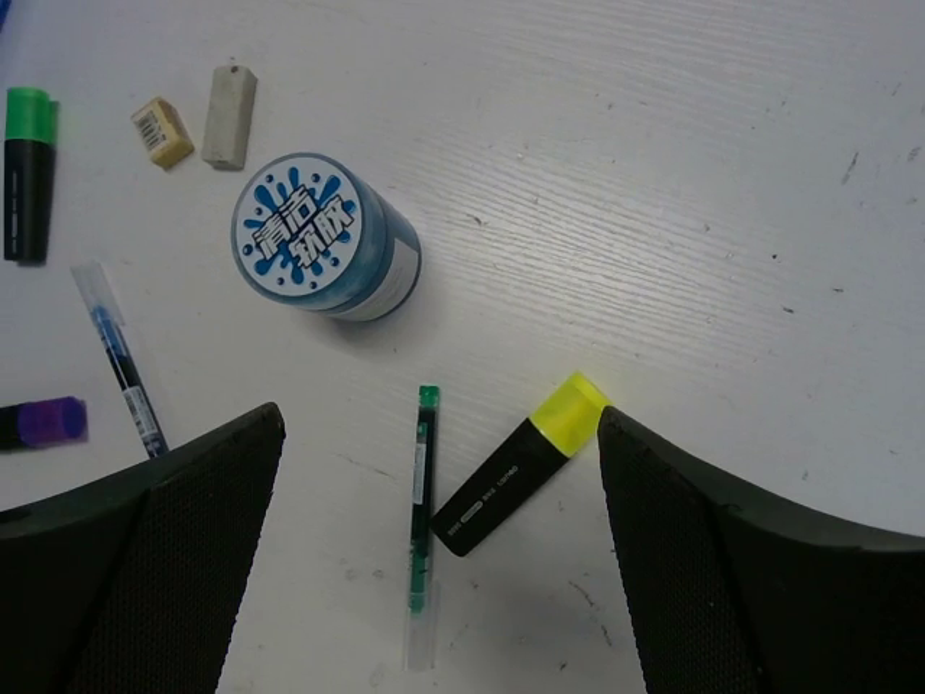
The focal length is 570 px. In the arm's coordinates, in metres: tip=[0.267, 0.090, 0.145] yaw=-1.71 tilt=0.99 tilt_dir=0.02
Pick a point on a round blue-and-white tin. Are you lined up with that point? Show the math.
Round blue-and-white tin: at (320, 245)
Going straight down, the gripper lands at: (513, 410)
Offset right in the picture ≈ -0.069 m
Offset up in the picture ≈ 0.067 m
Picture right, in the arm's axes = (cos(yaw), sin(yaw)) = (cos(-1.71), sin(-1.71)) = (-0.139, -0.990)
Picture up, in the arm's axes = (-sin(yaw), cos(yaw)) = (0.990, -0.139)
Move = offset right × picture right + offset up × picture up = -0.069 × (-0.139, -0.990) + 0.067 × (0.990, -0.139) = (0.076, 0.059) m
New position = tip + move = (0.267, 0.090) + (0.076, 0.059) = (0.343, 0.149) m
Distance to move = √(0.076² + 0.059²) = 0.096 m
Lined up (within 0.02 m)? 0.096 ≥ 0.02, so no
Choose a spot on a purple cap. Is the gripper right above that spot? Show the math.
Purple cap: at (55, 420)
Going straight down, the gripper lands at: (513, 410)
Offset right in the picture ≈ -0.263 m
Offset up in the picture ≈ -0.010 m
Picture right, in the arm's axes = (cos(yaw), sin(yaw)) = (cos(-1.71), sin(-1.71)) = (-0.139, -0.990)
Picture up, in the arm's axes = (-sin(yaw), cos(yaw)) = (0.990, -0.139)
Move = offset right × picture right + offset up × picture up = -0.263 × (-0.139, -0.990) + (-0.010) × (0.990, -0.139) = (0.027, 0.262) m
New position = tip + move = (0.267, 0.090) + (0.027, 0.262) = (0.294, 0.352) m
Distance to move = √(0.027² + 0.262²) = 0.263 m
Lined up (within 0.02 m)? 0.263 ≥ 0.02, so no
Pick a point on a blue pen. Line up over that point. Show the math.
Blue pen: at (88, 275)
Going straight down, the gripper lands at: (513, 410)
Offset right in the picture ≈ -0.258 m
Offset up in the picture ≈ 0.078 m
Picture right, in the arm's axes = (cos(yaw), sin(yaw)) = (cos(-1.71), sin(-1.71)) = (-0.139, -0.990)
Picture up, in the arm's axes = (-sin(yaw), cos(yaw)) = (0.990, -0.139)
Move = offset right × picture right + offset up × picture up = -0.258 × (-0.139, -0.990) + 0.078 × (0.990, -0.139) = (0.113, 0.245) m
New position = tip + move = (0.267, 0.090) + (0.113, 0.245) = (0.380, 0.335) m
Distance to move = √(0.113² + 0.245²) = 0.270 m
Lined up before moving (within 0.02 m)? 0.270 ≥ 0.02, so no
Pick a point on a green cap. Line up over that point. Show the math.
Green cap: at (31, 109)
Going straight down, the gripper lands at: (513, 410)
Offset right in the picture ≈ -0.290 m
Offset up in the picture ≈ 0.177 m
Picture right, in the arm's axes = (cos(yaw), sin(yaw)) = (cos(-1.71), sin(-1.71)) = (-0.139, -0.990)
Picture up, in the arm's axes = (-sin(yaw), cos(yaw)) = (0.990, -0.139)
Move = offset right × picture right + offset up × picture up = -0.290 × (-0.139, -0.990) + 0.177 × (0.990, -0.139) = (0.216, 0.262) m
New position = tip + move = (0.267, 0.090) + (0.216, 0.262) = (0.483, 0.352) m
Distance to move = √(0.216² + 0.262²) = 0.340 m
Lined up before moving (within 0.02 m)? 0.340 ≥ 0.02, so no
